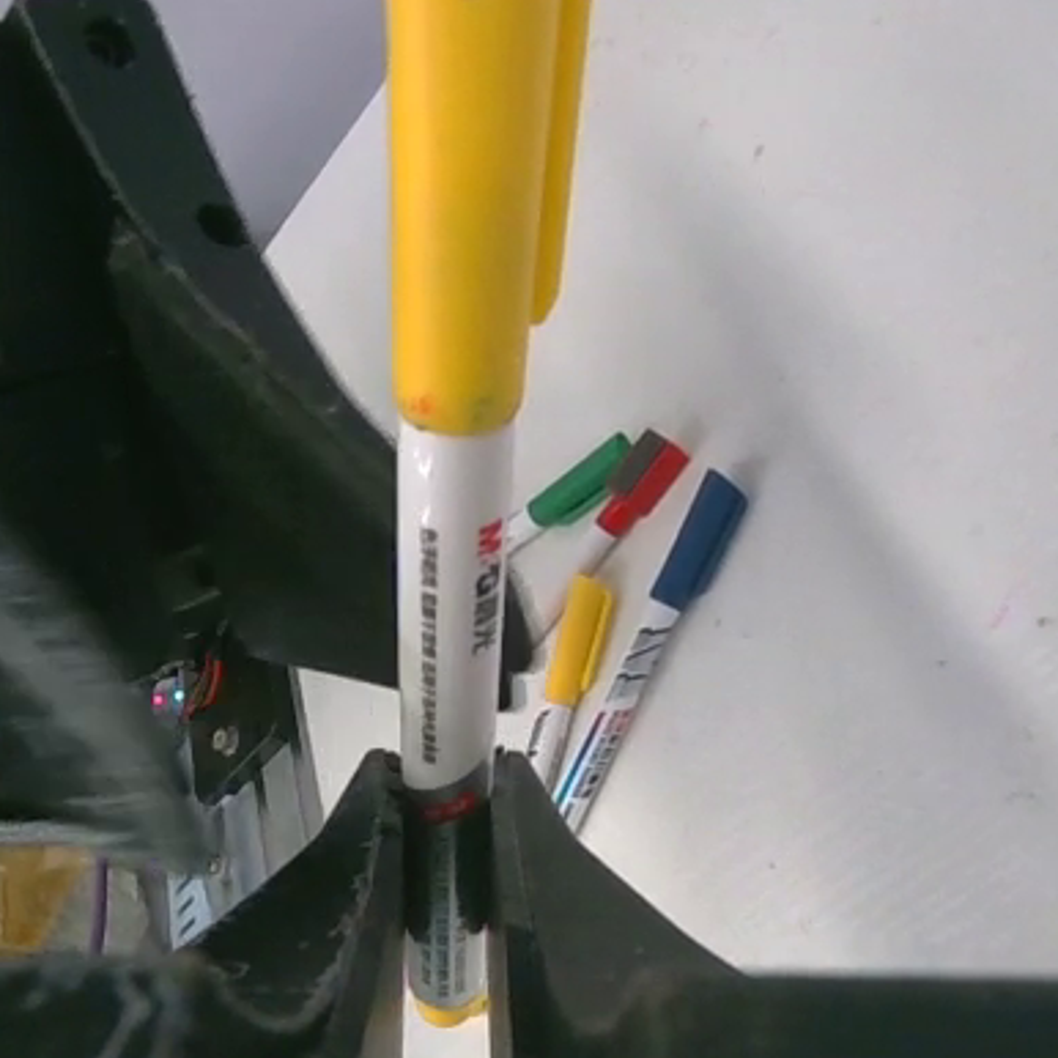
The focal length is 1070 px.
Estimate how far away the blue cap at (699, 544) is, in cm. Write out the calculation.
True span ≈ 3.8 cm
Edge pixels: (670, 604), (730, 484)
Apparent span = √((730 − 670)² + (604 − 484)²) = 134 px
Distance from the camera = focal length × true span / apparent span = 1070 × 3.8 / 134 = 30.3 cm
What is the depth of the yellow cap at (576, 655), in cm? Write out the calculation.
True span ≈ 4.1 cm
Edge pixels: (564, 706), (596, 578)
Apparent span = √((596 − 564)² + (706 − 578)²) = 132 px
Distance from the camera = focal length × true span / apparent span = 1070 × 4.1 / 132 = 33.2 cm
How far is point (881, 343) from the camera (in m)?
0.290
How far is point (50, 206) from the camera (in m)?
0.163
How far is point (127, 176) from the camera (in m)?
0.150
